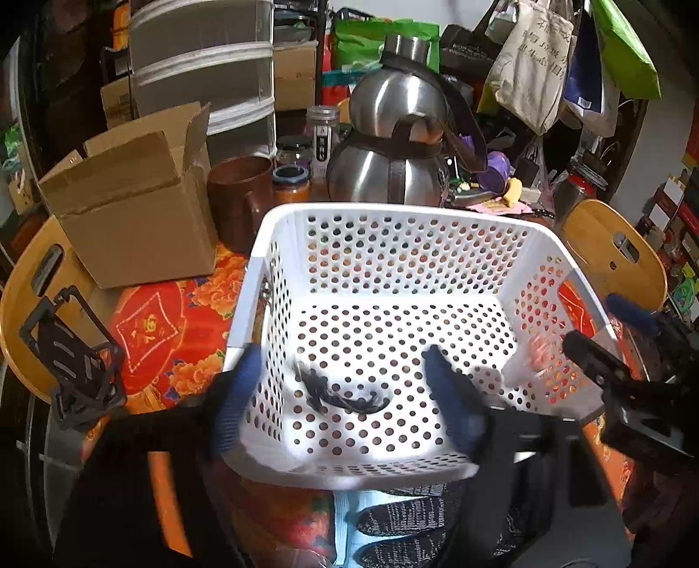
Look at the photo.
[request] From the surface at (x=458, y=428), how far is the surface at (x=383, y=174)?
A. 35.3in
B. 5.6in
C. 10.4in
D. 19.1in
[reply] C
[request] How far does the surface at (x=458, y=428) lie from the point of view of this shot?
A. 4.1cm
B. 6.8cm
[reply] B
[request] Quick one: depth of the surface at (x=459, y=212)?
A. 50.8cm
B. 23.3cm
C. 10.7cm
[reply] B
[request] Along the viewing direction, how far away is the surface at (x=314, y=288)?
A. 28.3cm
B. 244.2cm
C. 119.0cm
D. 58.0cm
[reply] A
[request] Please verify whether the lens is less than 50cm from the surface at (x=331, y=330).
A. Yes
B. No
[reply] A
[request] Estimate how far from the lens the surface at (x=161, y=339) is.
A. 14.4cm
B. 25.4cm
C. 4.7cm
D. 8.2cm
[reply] B
